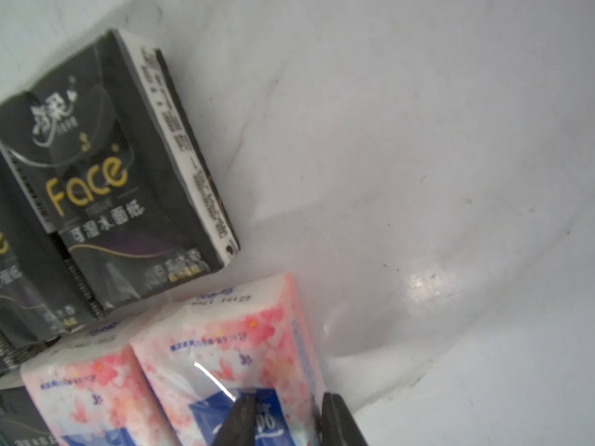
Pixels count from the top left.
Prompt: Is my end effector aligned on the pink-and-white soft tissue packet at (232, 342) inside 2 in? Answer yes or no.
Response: Yes.

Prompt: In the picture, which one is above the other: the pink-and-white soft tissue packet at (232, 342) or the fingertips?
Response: The pink-and-white soft tissue packet at (232, 342).

